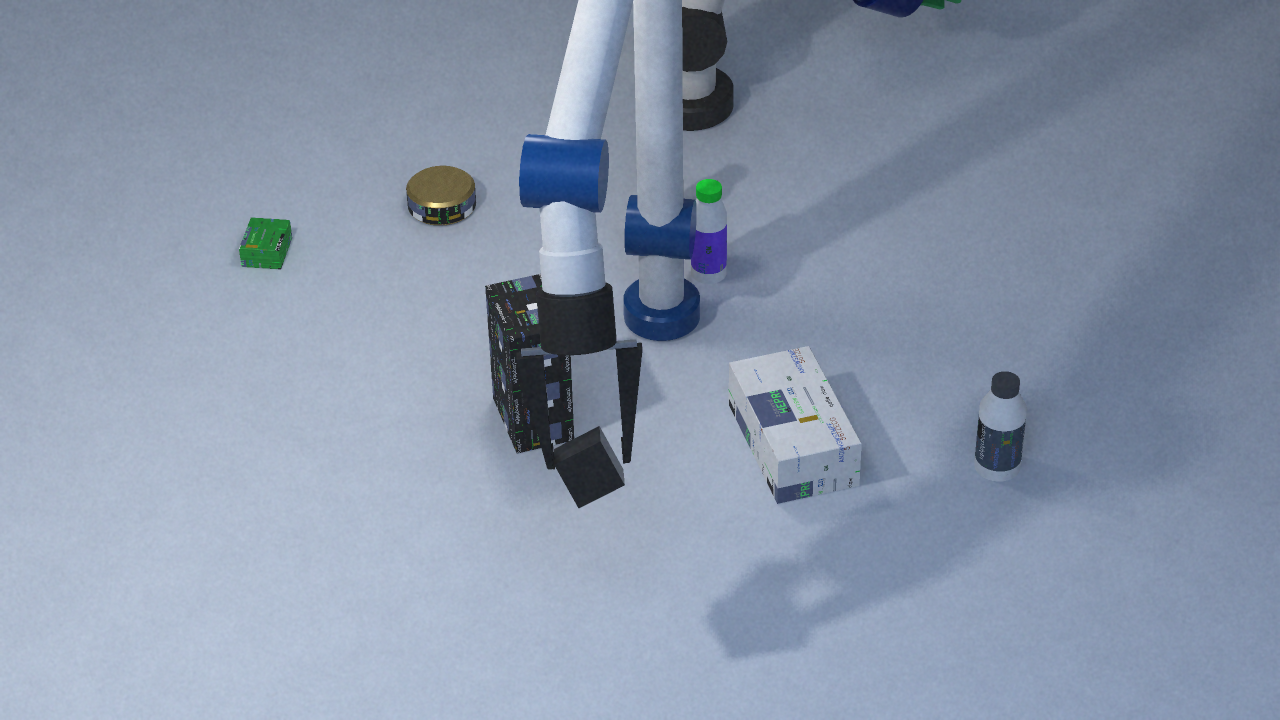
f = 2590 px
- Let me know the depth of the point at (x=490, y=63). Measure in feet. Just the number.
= 11.3
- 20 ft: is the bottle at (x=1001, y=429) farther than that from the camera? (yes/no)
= No.
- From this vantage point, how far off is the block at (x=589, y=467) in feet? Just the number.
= 8.2
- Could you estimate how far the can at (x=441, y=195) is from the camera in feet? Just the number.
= 10.4
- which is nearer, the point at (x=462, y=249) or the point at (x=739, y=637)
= point at (x=739, y=637)
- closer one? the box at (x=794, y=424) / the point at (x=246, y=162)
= box at (x=794, y=424)
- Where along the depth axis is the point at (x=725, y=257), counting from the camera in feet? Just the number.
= 10.1
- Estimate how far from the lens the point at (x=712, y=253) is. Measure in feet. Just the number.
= 10.1
